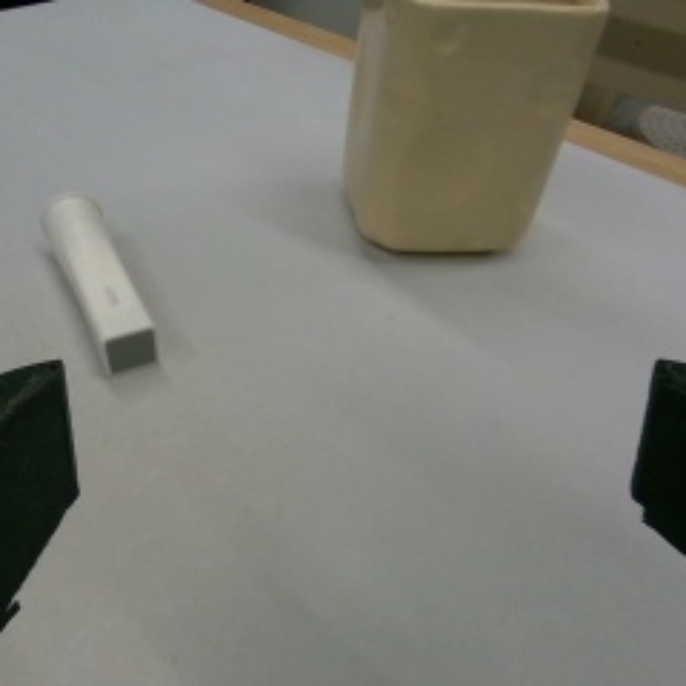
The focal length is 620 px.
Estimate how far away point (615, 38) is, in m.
1.251
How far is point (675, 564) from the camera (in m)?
0.183
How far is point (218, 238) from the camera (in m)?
0.290
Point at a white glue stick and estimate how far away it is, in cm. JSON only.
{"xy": [112, 307], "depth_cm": 22.1}
